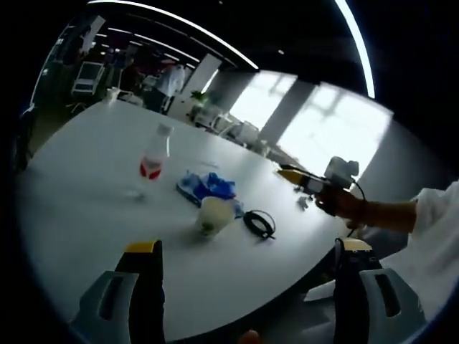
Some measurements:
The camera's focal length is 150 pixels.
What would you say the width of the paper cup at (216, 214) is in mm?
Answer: ~67 mm
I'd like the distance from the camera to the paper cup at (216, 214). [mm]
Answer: ~290 mm
